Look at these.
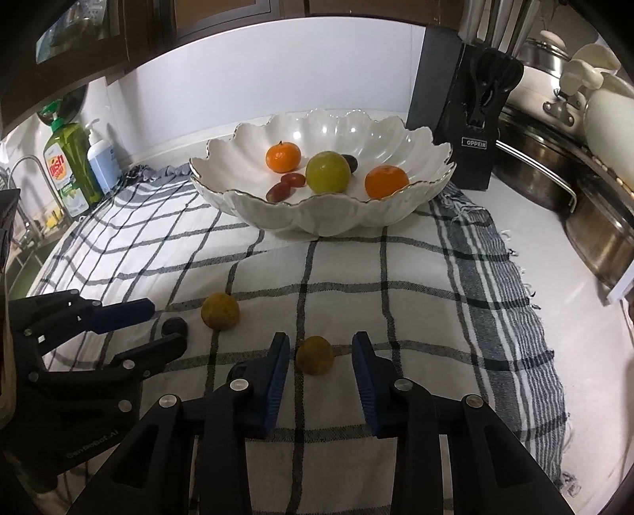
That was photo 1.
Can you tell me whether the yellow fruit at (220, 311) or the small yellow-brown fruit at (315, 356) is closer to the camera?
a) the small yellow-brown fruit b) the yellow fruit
a)
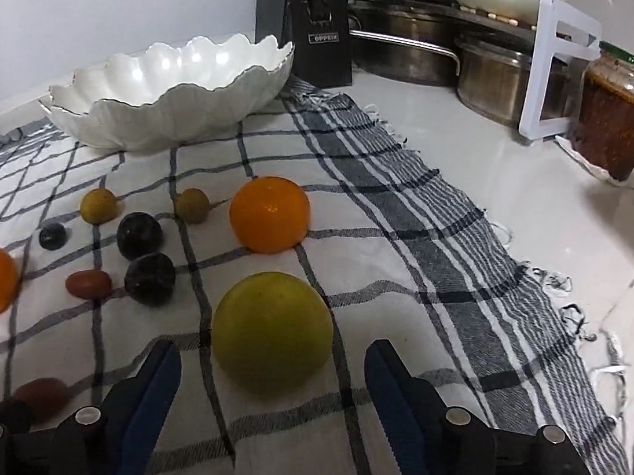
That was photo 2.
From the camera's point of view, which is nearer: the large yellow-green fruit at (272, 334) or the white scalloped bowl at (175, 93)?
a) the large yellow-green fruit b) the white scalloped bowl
a)
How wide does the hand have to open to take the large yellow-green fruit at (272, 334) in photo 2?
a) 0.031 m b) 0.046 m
b)
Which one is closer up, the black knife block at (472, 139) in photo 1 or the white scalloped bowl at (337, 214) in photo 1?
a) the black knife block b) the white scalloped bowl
b)
